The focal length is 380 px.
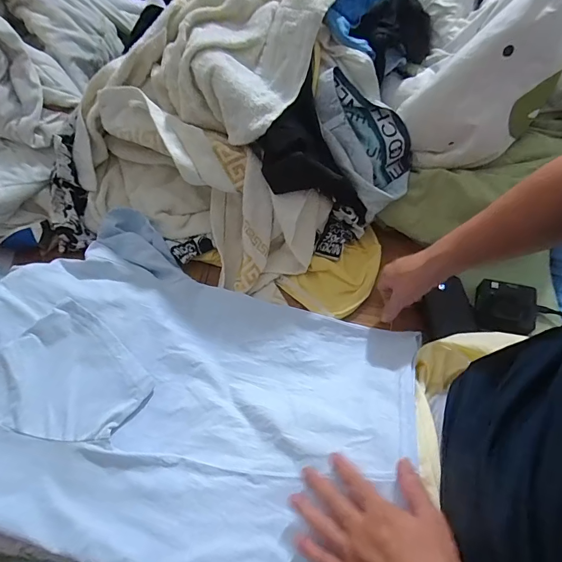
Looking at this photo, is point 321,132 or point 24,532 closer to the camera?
point 24,532

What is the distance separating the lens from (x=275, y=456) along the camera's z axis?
0.458 metres

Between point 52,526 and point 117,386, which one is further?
point 117,386

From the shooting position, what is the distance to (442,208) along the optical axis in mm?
584

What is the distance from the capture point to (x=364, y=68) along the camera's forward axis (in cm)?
55.3

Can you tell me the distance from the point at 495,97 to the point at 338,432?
0.508m

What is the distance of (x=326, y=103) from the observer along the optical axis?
1.856 ft

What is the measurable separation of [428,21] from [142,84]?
46.7 cm

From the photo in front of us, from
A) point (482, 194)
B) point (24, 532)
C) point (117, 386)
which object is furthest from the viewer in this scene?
point (482, 194)

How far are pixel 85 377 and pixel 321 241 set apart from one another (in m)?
0.405

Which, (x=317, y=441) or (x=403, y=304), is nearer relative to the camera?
(x=317, y=441)

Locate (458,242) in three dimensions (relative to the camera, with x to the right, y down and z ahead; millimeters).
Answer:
(204, -44, 439)

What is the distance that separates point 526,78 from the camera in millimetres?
535

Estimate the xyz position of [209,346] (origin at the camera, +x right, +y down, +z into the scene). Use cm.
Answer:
(-10.8, 9.9, 58.1)

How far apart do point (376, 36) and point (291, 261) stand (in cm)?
36.1

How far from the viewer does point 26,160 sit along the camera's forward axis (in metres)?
0.644

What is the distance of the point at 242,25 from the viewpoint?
0.595m

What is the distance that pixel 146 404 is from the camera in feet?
1.674

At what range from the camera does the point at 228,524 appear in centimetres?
41.2

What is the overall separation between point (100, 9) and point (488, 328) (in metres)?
0.902

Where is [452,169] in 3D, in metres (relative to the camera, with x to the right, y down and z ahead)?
(0.269, -0.174, 0.599)

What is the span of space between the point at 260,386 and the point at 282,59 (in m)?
0.476

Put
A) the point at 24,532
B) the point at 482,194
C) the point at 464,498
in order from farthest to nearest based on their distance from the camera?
the point at 482,194
the point at 24,532
the point at 464,498
